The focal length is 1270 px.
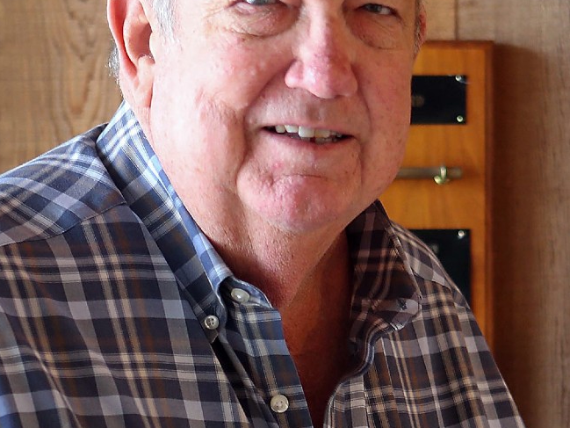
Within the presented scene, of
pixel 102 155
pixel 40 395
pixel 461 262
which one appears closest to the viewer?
pixel 40 395

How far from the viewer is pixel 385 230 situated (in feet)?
3.75

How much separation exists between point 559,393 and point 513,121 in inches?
14.0

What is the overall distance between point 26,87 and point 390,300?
2.52ft

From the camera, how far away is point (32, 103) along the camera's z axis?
66.6 inches

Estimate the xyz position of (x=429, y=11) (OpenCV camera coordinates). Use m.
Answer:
(0.18, -0.26, 1.62)

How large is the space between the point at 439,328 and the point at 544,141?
0.51 metres

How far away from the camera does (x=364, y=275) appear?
112cm

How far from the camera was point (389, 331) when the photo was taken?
3.53 feet

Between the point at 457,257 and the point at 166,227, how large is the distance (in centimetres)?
66

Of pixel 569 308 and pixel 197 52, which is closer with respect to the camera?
pixel 197 52

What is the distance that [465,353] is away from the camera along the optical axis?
119cm

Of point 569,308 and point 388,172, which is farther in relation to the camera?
point 569,308

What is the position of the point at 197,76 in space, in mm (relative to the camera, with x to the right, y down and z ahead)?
(-64, -102, 953)

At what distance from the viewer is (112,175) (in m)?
1.05

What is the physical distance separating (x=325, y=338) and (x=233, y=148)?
0.24 metres

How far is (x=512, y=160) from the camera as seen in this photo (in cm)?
162

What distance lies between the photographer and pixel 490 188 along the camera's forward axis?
5.23ft

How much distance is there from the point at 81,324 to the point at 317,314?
25cm

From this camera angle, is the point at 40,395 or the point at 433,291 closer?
the point at 40,395

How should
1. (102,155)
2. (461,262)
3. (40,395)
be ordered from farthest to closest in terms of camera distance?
(461,262)
(102,155)
(40,395)

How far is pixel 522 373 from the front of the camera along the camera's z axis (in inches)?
64.5

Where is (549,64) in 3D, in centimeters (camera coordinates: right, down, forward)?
(34, -19, 161)
